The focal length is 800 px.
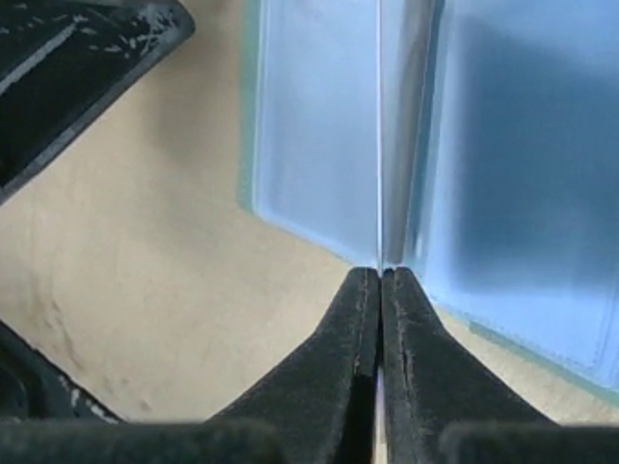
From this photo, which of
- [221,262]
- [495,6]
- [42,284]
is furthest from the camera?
[42,284]

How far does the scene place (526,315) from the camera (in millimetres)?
192

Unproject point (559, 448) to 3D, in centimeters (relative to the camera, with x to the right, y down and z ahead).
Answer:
(1.1, 0.9, 3.3)

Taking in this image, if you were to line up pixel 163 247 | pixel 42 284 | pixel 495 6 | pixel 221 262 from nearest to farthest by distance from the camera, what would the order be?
pixel 495 6, pixel 221 262, pixel 163 247, pixel 42 284

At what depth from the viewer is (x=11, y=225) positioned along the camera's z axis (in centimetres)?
45.5

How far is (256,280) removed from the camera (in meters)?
0.29

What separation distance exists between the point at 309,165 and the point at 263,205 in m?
0.03

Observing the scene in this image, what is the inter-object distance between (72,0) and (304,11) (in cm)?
7.0

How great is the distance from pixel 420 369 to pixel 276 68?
0.16 meters

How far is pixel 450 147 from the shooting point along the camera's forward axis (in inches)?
7.75

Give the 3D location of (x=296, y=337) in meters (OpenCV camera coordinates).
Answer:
(-0.004, 0.036, 0.280)

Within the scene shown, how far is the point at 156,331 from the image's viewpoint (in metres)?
0.36

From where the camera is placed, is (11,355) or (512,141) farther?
(11,355)

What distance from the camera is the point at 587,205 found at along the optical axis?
6.76 inches

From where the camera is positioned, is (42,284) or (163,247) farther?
(42,284)

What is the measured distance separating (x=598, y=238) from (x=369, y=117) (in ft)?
0.23

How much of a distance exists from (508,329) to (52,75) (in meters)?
0.15

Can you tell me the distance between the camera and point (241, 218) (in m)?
0.29

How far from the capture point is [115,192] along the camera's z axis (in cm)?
35.6

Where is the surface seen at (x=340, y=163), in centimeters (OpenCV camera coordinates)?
(0.9, -2.0, 22.6)

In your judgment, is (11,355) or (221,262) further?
(11,355)

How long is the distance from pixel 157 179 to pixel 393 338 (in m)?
0.24

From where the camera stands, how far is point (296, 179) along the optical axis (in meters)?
0.24
